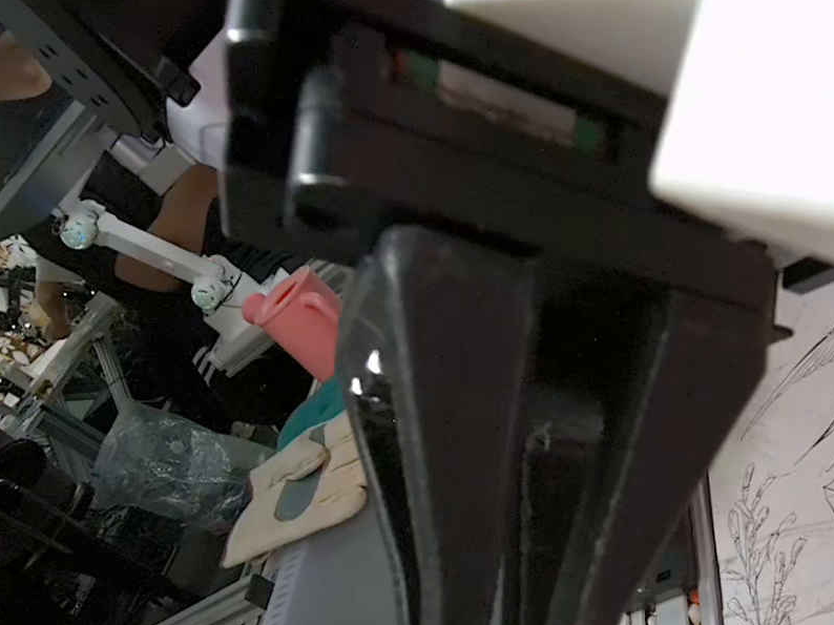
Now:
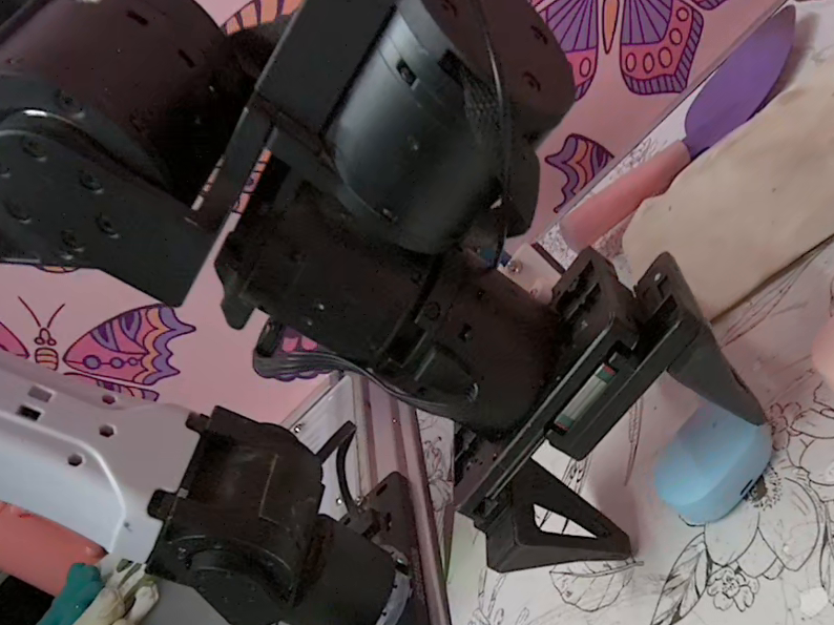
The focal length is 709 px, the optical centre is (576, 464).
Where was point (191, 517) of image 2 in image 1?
moved
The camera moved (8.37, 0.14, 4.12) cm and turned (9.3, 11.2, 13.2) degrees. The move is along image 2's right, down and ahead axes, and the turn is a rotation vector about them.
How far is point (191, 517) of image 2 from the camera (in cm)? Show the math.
Match in image 1: it moved, so can't triangulate
Estimated depth ≈ 34.1 cm
